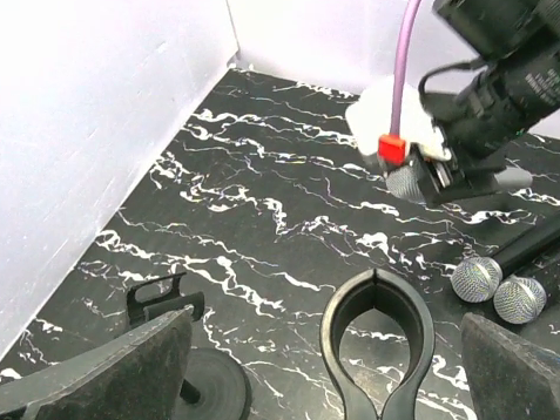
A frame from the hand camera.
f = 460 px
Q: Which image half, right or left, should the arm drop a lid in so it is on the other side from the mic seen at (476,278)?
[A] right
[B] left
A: B
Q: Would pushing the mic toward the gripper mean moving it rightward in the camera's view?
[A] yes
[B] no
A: B
